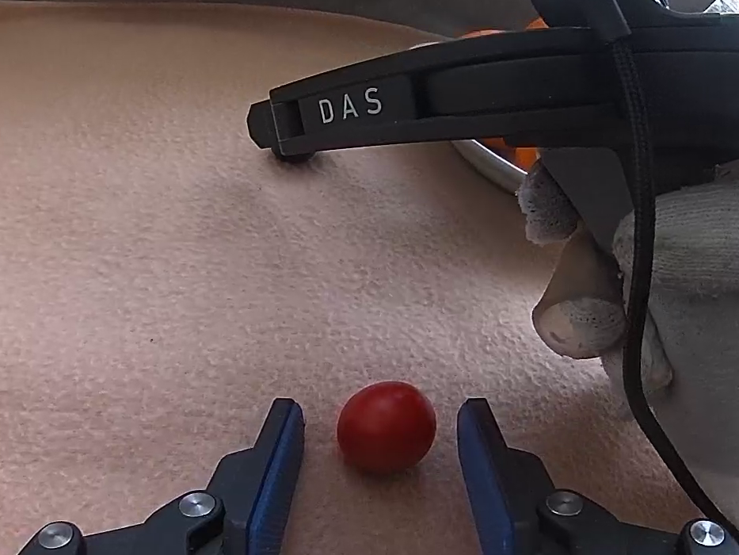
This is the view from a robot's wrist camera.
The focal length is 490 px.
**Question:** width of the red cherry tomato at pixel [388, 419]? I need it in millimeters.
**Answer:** 25 millimeters

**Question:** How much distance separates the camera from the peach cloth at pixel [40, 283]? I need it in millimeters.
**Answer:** 129 millimeters

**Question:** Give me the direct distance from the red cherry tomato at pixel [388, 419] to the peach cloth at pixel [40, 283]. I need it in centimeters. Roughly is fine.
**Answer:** 12 centimeters

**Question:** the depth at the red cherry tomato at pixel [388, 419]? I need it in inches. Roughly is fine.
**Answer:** 5 inches

